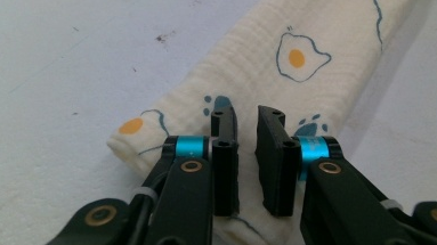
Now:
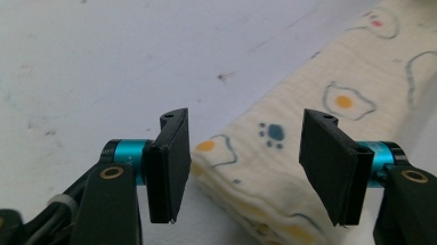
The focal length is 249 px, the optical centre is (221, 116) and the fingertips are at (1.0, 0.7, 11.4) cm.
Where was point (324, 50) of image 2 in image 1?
out of view
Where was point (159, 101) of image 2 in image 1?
[87, 79]
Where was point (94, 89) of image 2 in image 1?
[10, 76]
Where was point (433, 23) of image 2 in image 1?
out of view
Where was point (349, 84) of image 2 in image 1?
[307, 31]
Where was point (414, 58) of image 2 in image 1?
out of view
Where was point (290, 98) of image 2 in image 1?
[239, 54]
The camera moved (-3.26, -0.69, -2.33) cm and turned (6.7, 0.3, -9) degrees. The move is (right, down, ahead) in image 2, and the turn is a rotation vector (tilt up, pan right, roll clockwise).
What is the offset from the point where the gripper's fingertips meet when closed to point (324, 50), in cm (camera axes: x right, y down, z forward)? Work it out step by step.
Same point in image 1: out of view, so can't triangulate
Estimated depth ≈ 18.1 cm
Right of the camera = (x − centre x) × depth ÷ focal length = (324 − 221) × 18.1 ÷ 249 = 7.5 cm
Down from the camera = (y − centre y) × depth ÷ focal length = (50 − 116) × 18.1 ÷ 249 = -4.8 cm
From the fingertips = (right, down, depth) − fingertips = (7.5, -4.8, 18.1) − (1.0, 0.7, 11.4) = (6.5, -5.5, 6.7) cm
Between the fingers? no
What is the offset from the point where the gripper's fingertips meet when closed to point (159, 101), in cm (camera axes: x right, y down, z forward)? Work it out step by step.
Same point in image 1: (87, 79)
Lens distortion: small
Corrected for the turn = (87, 79) rotated by (-6.7, -0.3, 9) degrees = (92, 88)
Disparity in x = 92 − 159 = -67 px
Pixels from centre = 92 − 221 = -129 px
Depth = (focal length × move right − pixels from centre × move ahead) ÷ disparity = (249 × (-3.26) − (-129) × (-2.33)) ÷ (-67) = (-811.74 − 300.57) ÷ (-67) = -1112.31 ÷ (-67) = 16.6 cm
Right of the camera = (x − centre x) × depth ÷ focal length = (159 − 221) × 16.6 ÷ 249 = -4.1 cm
Down from the camera = (y − centre y) × depth ÷ focal length = (101 − 116) × 16.6 ÷ 249 = -1.0 cm
From the fingertips = (right, down, depth) − fingertips = (-4.1, -1.0, 16.6) − (1.0, 0.7, 11.4) = (-5.1, -1.7, 5.2) cm
Between the fingers? no
